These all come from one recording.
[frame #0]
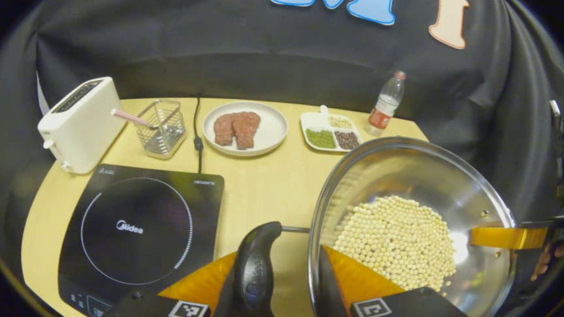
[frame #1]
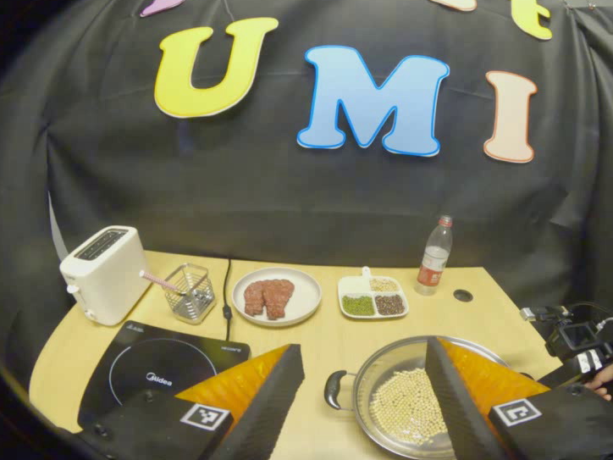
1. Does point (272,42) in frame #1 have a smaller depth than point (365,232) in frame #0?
Nope
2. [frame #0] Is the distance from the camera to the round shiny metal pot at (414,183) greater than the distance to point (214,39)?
Nope
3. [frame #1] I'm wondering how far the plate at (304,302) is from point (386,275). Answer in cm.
About 26.9 cm
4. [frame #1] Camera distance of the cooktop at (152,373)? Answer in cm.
About 33.9 cm
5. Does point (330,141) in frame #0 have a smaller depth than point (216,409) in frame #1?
Nope
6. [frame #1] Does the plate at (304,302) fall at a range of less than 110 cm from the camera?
Yep
